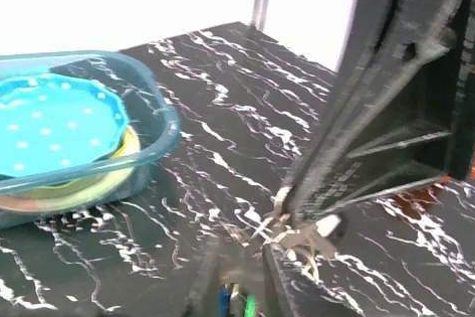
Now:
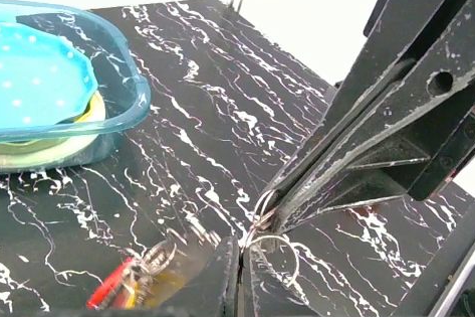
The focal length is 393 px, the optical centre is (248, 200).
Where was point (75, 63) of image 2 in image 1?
[107, 103]
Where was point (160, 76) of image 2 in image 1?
[189, 104]
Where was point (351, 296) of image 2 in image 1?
[413, 307]
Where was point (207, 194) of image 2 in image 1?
[246, 215]
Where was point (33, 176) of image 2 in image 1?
[75, 216]
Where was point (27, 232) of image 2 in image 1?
[73, 272]
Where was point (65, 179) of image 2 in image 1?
[106, 215]
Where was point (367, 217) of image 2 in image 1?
[419, 220]
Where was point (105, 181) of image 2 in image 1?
[144, 213]
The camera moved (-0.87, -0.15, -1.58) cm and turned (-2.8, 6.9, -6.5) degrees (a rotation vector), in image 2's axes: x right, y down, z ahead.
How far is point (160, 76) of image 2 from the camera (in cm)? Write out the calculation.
Same point in image 1: (189, 104)
Lens distortion: small
Without the rotation = (189, 104) rotated by (2.8, -6.9, 6.5) degrees = (151, 72)
Parallax in x = 151 - 160 = -9 px, too small to triangulate
Depth ~ 63.0 cm
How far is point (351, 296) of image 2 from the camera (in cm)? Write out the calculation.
Same point in image 1: (413, 307)
Lens distortion: small
Without the rotation = (413, 307) rotated by (2.8, -6.9, 6.5) degrees = (347, 297)
Parallax in x = 347 - 351 = -4 px, too small to triangulate
Depth ~ 47.0 cm
